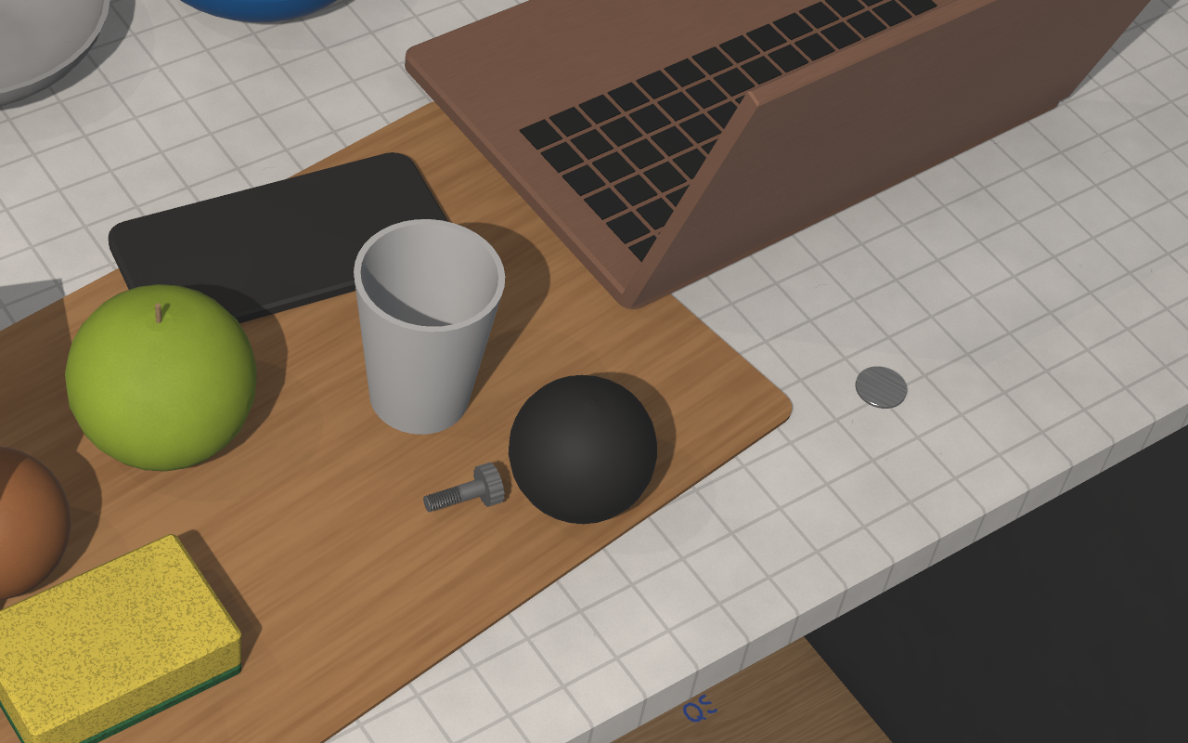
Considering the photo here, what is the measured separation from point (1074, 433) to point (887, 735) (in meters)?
0.969

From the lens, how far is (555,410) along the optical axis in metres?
0.985

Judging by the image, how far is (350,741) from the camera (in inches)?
37.14

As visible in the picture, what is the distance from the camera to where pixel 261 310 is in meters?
1.076

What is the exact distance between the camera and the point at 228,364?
97.9 centimetres

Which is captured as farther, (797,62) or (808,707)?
(808,707)

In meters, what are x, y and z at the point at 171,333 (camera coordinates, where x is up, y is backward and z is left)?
(0.016, -0.970, 0.182)

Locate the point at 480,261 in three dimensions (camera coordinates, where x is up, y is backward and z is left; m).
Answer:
(0.050, -1.018, 0.051)

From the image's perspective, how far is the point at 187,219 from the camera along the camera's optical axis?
110.6cm

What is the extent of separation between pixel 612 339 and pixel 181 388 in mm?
229

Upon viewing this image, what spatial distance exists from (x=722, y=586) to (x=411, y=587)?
0.140 metres

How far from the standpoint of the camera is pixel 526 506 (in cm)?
102.8

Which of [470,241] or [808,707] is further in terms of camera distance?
[808,707]

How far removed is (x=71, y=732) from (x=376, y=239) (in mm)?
254

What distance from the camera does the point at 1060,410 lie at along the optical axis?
1.105 meters

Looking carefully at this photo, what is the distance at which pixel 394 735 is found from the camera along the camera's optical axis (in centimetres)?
94.8

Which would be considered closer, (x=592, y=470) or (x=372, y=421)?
(x=592, y=470)
